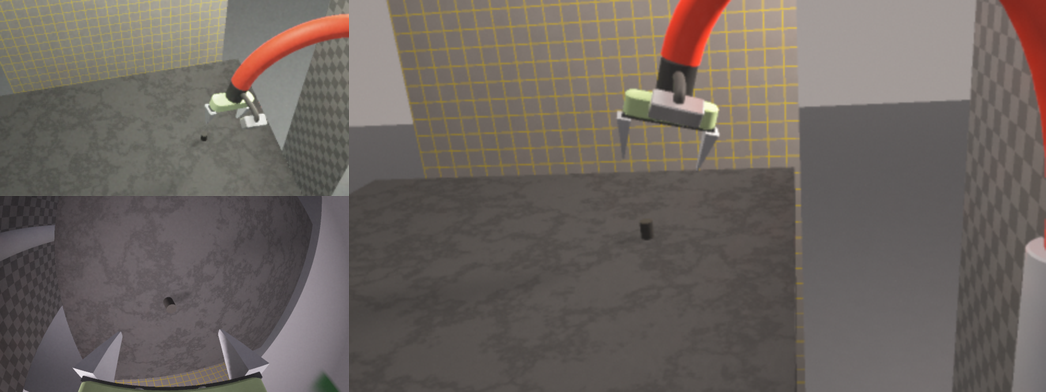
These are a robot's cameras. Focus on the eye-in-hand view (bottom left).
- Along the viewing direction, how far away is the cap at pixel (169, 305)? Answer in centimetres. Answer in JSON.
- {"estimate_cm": 22}
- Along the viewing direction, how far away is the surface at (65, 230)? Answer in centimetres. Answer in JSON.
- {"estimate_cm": 13}
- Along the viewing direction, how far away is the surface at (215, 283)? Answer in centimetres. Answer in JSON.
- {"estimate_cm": 26}
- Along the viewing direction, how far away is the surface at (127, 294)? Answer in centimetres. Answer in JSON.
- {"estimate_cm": 21}
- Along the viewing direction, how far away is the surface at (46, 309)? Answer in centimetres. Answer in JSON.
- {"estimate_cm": 40}
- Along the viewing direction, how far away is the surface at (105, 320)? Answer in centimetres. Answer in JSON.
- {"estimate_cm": 22}
